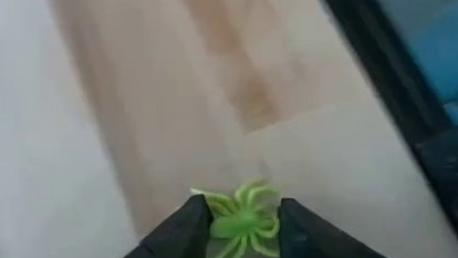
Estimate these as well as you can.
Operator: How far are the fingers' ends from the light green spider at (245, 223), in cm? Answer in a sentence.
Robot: The gap between the jaw tips and the light green spider at (245, 223) is about 0.2cm.
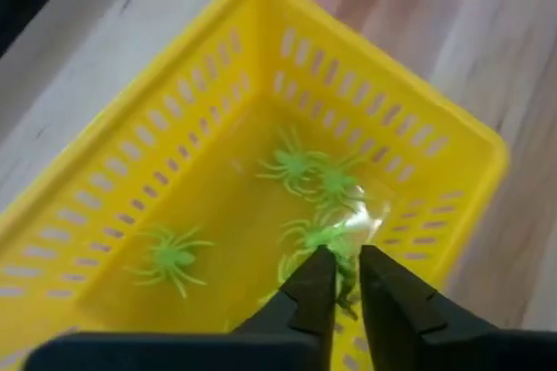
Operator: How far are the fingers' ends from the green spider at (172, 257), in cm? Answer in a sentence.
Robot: The gap between the jaw tips and the green spider at (172, 257) is about 7.9cm.
